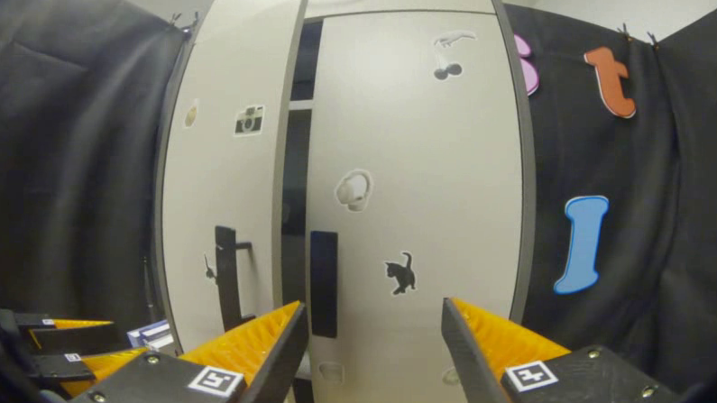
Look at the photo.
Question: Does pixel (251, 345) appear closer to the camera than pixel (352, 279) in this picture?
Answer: Yes.

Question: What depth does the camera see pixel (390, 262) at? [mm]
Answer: 332 millimetres.

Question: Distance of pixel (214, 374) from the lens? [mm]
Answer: 73 millimetres.

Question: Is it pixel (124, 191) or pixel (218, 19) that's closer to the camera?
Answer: Pixel (218, 19).

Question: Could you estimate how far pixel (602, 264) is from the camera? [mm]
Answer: 602 millimetres.

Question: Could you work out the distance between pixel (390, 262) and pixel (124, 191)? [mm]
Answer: 700 millimetres.

